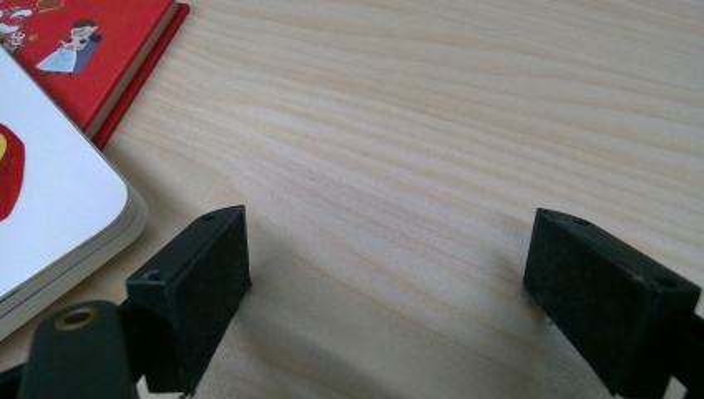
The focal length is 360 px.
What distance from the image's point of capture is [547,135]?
0.418ft

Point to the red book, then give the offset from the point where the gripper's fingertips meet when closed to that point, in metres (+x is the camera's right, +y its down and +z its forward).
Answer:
(90, 42), offset (-0.108, -0.066, 0.023)

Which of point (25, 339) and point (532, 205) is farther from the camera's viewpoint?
point (532, 205)

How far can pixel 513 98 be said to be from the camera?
0.447 feet

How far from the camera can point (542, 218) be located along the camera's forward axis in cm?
8.2

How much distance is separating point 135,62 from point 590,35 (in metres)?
0.19

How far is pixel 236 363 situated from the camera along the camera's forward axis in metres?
0.09

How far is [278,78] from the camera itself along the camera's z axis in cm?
14.1

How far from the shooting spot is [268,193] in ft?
0.38

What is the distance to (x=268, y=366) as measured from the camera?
9.1cm

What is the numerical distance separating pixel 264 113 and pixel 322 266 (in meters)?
0.06

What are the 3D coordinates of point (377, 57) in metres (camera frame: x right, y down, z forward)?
(0.011, -0.058, 0.147)

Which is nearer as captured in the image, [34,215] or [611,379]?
[611,379]

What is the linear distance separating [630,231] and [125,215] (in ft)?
0.47

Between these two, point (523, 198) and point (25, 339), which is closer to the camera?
point (25, 339)

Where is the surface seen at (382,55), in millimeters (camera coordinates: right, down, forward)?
(13, -59, 148)

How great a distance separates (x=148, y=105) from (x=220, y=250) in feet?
0.30

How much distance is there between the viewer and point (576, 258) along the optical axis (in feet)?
0.23
